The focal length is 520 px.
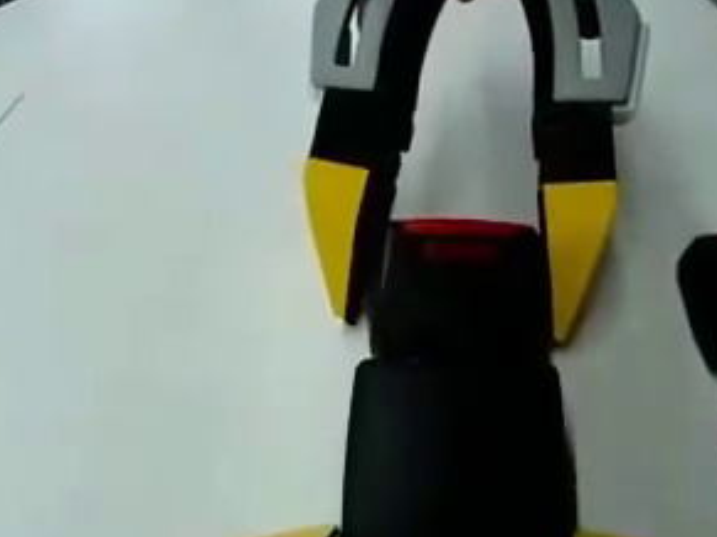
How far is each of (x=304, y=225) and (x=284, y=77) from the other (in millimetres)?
118

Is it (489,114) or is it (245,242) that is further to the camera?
(489,114)

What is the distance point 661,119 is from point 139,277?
0.251 meters

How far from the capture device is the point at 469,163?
211 mm

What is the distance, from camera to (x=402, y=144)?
0.524 ft

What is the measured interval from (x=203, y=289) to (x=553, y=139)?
0.129m

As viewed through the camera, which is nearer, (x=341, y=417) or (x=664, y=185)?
(x=341, y=417)

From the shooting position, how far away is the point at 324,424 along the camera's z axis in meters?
0.147

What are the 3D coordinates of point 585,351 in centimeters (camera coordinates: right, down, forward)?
(7.1, 2.6, 15.1)

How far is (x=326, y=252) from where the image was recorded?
15.9cm

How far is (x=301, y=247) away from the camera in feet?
0.628

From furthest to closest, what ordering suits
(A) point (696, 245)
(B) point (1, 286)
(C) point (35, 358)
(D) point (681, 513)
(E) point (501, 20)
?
(E) point (501, 20) > (B) point (1, 286) > (C) point (35, 358) > (A) point (696, 245) > (D) point (681, 513)

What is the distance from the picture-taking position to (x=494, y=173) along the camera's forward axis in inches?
8.09

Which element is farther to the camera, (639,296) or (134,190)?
(134,190)

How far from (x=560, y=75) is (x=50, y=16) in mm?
586

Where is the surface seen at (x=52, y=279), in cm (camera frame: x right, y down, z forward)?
(-13.4, 0.4, 19.9)

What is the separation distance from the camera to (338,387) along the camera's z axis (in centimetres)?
15.4

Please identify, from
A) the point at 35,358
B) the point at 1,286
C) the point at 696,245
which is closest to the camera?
the point at 696,245

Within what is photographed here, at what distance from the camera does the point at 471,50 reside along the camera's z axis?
27.4 cm

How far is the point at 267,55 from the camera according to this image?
29.5cm

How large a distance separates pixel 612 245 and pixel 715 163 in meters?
0.087

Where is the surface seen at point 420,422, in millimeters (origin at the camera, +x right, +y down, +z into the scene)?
(13, 33, 107)

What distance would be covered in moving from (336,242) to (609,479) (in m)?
0.106
